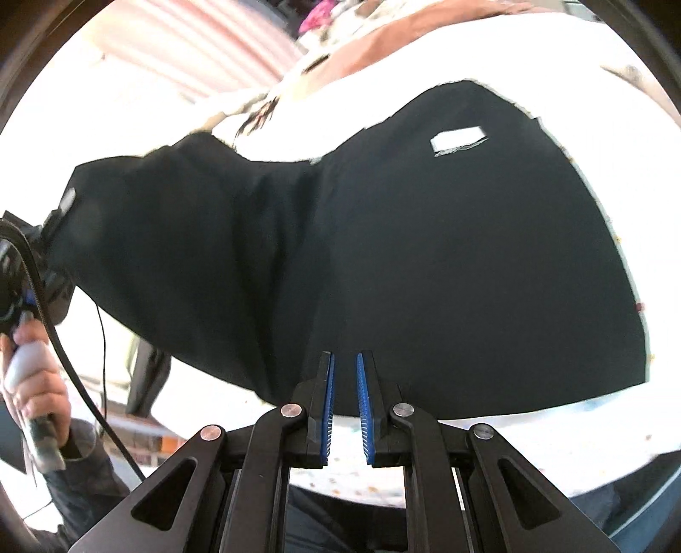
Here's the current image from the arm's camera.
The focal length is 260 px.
Measured in 3D, the distance from the black garment at (424, 264) to pixel (372, 286) is four centimetres.
Between pixel (287, 121) and pixel (305, 289), the distance is sixty-seven centimetres.
Of pixel (287, 121) and the black garment at (424, 264), the shallower in depth is the black garment at (424, 264).
